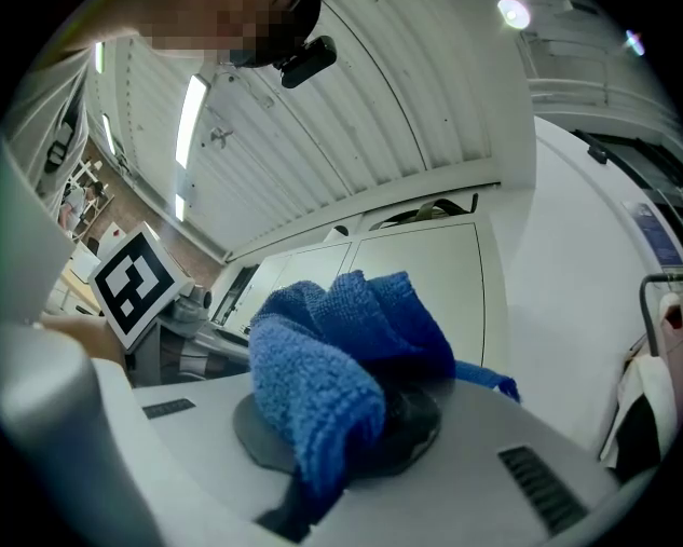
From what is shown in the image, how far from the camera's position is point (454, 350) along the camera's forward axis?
169 millimetres

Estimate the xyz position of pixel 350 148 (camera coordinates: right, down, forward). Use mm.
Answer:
(70, -1031, 1146)

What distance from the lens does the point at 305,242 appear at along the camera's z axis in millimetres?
2024

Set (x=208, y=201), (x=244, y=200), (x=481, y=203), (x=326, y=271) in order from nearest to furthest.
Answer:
(x=326, y=271), (x=481, y=203), (x=244, y=200), (x=208, y=201)

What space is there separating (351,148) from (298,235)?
3.992 feet

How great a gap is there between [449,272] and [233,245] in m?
4.816

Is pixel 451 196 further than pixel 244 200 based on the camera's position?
No

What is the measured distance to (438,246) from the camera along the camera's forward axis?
0.887 feet

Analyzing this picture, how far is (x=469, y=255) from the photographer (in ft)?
0.736

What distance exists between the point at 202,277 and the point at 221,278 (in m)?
0.704

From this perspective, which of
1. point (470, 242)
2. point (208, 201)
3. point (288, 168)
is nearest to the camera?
point (470, 242)

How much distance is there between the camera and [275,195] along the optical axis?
1905 millimetres

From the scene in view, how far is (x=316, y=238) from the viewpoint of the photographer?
6.142 ft

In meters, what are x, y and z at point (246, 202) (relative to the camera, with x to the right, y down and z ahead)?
(-1.469, -1.100, 2.198)

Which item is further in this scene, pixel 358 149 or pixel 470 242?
pixel 358 149

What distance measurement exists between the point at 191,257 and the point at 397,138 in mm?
5534

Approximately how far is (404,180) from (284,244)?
178.8 centimetres

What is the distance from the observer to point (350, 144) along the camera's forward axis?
1117 mm

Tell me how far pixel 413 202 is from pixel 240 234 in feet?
11.362

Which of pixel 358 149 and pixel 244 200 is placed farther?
pixel 244 200

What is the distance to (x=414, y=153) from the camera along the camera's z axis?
100.3cm

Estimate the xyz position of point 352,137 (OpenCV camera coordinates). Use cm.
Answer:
(8.4, -107.4, 106.4)

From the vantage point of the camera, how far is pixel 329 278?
1.301ft
